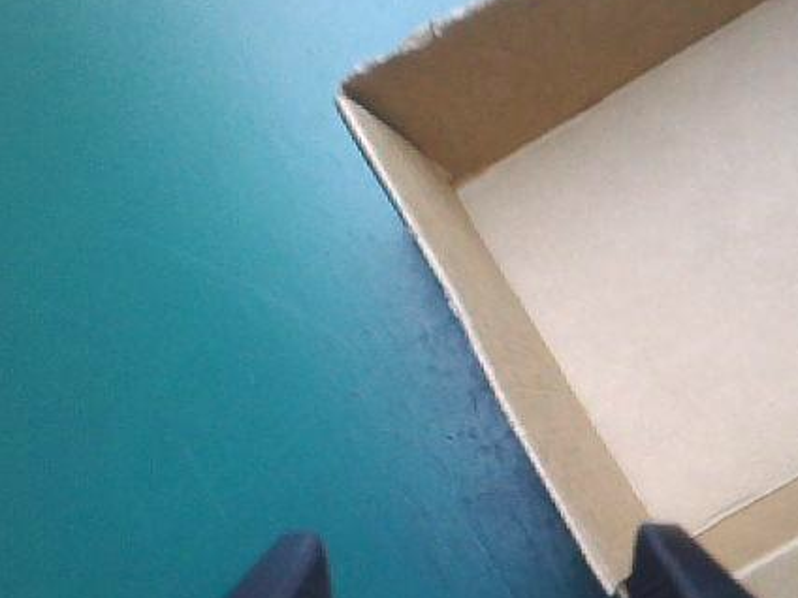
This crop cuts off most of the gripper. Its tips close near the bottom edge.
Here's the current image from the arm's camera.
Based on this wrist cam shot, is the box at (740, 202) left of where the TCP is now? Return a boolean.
False

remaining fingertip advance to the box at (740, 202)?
Approx. 27.7 cm.

